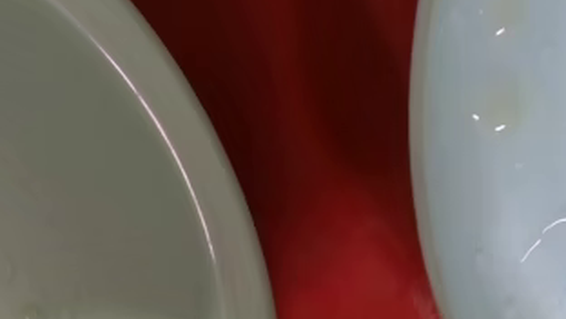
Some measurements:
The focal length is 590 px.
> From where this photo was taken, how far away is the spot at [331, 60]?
The spot at [331, 60] sits about 0.105m away.
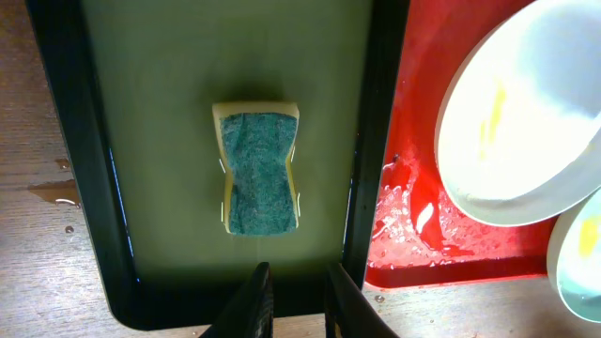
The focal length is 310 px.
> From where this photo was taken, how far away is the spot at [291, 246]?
The spot at [291, 246] sits about 0.262m away.
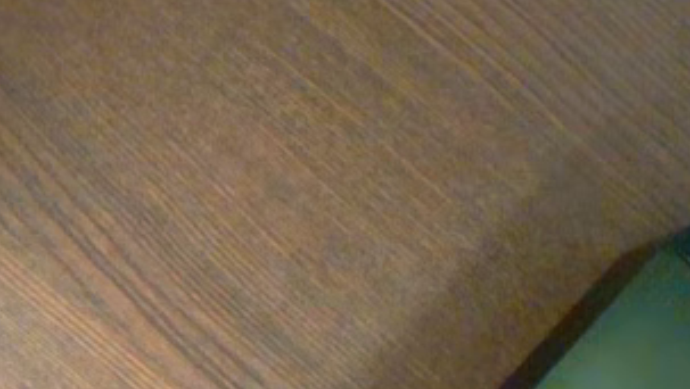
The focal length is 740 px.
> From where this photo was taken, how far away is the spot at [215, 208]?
The spot at [215, 208] sits about 0.296m away.
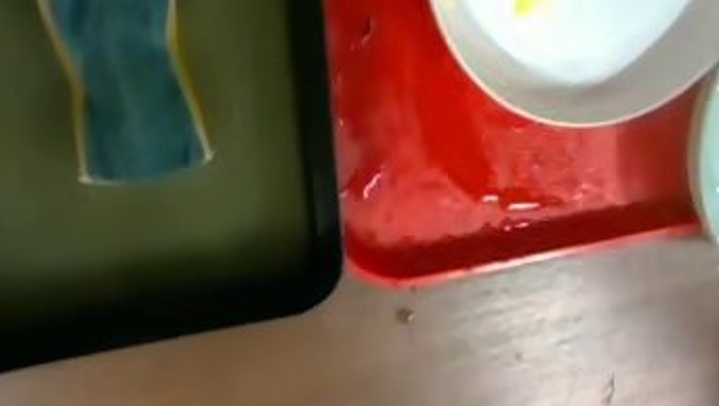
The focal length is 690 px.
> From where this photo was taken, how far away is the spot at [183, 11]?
The spot at [183, 11] sits about 0.287m away.
